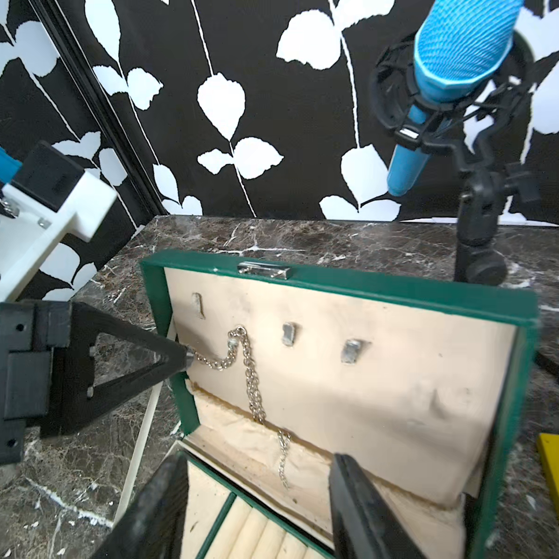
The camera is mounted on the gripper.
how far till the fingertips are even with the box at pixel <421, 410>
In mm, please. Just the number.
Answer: 54
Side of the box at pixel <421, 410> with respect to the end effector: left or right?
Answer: right
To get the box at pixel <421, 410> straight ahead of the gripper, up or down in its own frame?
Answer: down
